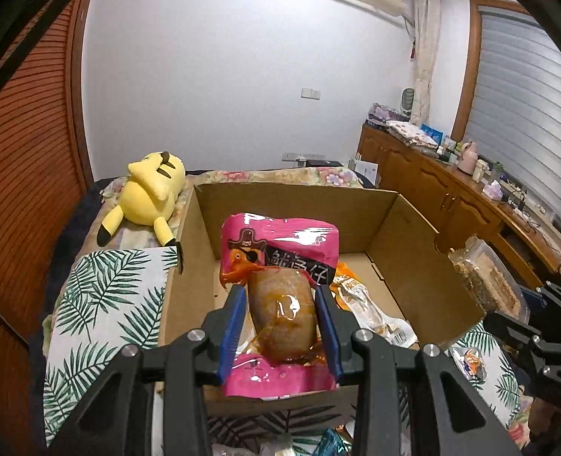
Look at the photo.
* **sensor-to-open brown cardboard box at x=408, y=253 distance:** 30.0 cm
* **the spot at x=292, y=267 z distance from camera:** 13.7 cm
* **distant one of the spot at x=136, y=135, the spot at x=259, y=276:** The spot at x=136, y=135
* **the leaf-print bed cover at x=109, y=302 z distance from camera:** 23.9 cm
